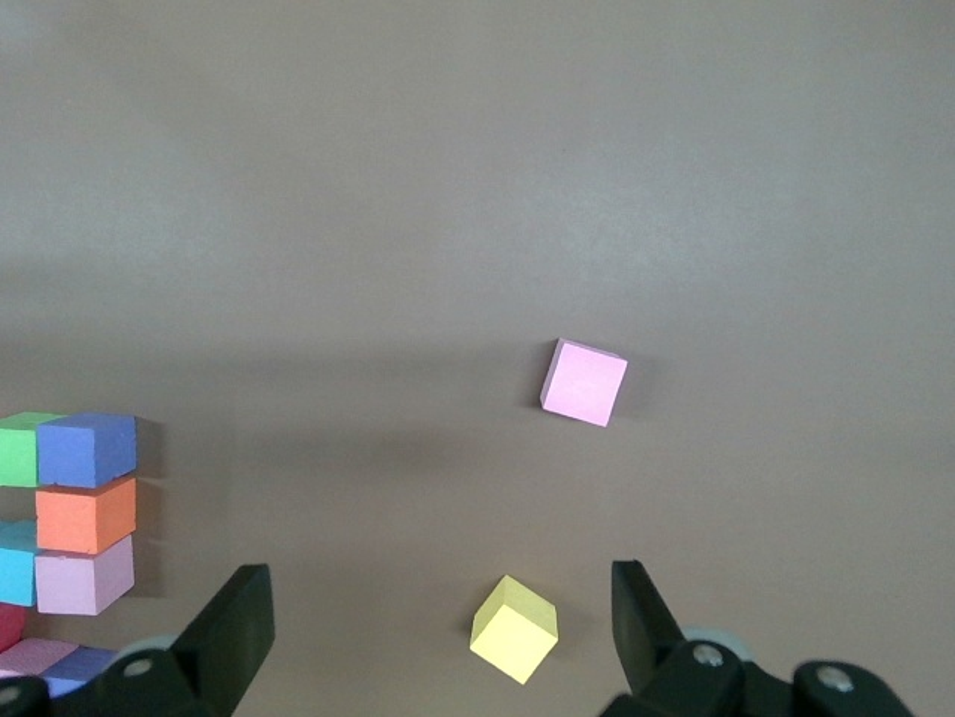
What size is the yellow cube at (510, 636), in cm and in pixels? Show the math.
Real size ≈ 7.8 cm
Opposite edges: (491, 664), (538, 596)
Size in pixels = √((538 − 491)² + (664 − 596)²) = 83 px
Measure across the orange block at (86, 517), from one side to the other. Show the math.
Real size ≈ 6.4 cm
Opposite edges: (85, 489), (88, 553)
Size in pixels = √((88 − 85)² + (553 − 489)²) = 64 px
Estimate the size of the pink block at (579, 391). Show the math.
Real size ≈ 6.5 cm
Opposite edges: (571, 418), (594, 348)
Size in pixels = √((594 − 571)² + (418 − 348)²) = 74 px
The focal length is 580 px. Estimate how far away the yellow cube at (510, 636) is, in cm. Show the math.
Distance from the camera = focal length × real size / size in pixels = 580 × 7.8 / 83 = 54.5 cm
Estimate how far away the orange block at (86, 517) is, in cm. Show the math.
Distance from the camera = focal length × real size / size in pixels = 580 × 6.4 / 64 = 58.0 cm
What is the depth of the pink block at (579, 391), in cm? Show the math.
Distance from the camera = focal length × real size / size in pixels = 580 × 6.5 / 74 = 50.9 cm
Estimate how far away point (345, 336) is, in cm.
58.0
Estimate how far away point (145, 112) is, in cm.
56.5
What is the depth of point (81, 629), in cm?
64.1
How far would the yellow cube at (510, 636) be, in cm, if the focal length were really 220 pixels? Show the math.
Distance from the camera = focal length × real size / size in pixels = 220 × 7.8 / 83 = 20.7 cm
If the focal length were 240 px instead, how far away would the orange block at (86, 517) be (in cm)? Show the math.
Distance from the camera = focal length × real size / size in pixels = 240 × 6.4 / 64 = 24.0 cm
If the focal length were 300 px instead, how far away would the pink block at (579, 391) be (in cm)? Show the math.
Distance from the camera = focal length × real size / size in pixels = 300 × 6.5 / 74 = 26.4 cm
